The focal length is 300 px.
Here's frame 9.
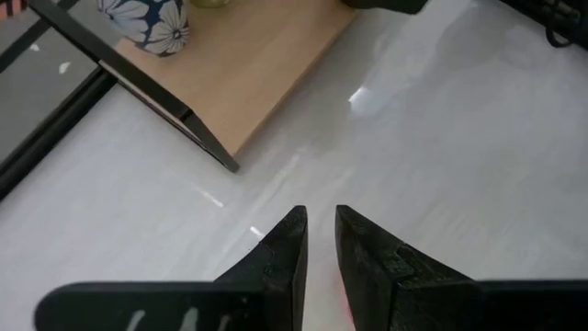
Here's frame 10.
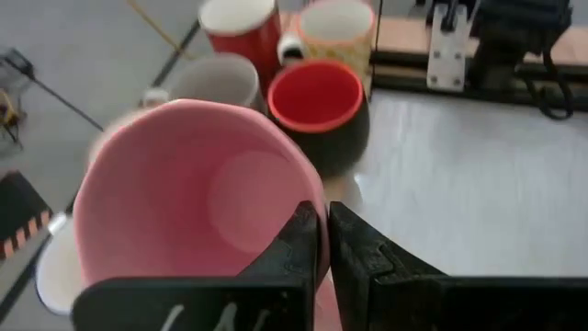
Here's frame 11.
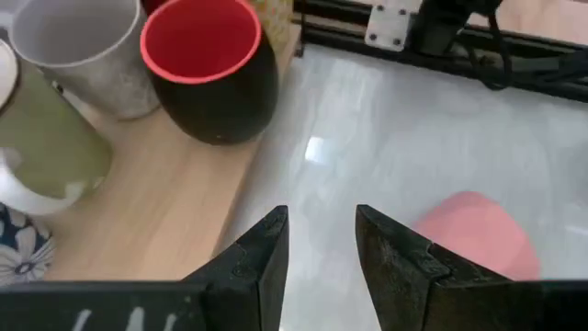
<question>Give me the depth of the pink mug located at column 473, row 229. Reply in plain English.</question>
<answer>Approximately 28.6 cm.</answer>
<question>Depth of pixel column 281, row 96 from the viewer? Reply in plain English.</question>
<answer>Looks like 35.9 cm.</answer>
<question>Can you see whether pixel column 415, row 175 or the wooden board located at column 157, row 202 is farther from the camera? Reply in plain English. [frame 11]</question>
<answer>Pixel column 415, row 175 sits farther back.</answer>
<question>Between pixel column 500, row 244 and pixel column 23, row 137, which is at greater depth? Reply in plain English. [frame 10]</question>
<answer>That's pixel column 23, row 137.</answer>
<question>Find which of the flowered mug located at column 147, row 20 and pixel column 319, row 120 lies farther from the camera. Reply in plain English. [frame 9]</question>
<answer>I think pixel column 319, row 120.</answer>
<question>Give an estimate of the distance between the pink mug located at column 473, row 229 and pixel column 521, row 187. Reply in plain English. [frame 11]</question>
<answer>That's roughly 8.5 cm.</answer>
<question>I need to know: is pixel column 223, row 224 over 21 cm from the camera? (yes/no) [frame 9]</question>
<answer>yes</answer>
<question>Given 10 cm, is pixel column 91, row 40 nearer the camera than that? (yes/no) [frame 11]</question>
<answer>no</answer>
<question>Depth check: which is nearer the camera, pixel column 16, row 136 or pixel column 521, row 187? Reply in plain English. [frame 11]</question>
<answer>It's pixel column 16, row 136.</answer>
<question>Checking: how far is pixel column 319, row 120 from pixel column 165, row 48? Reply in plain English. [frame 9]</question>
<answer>~19.4 cm</answer>
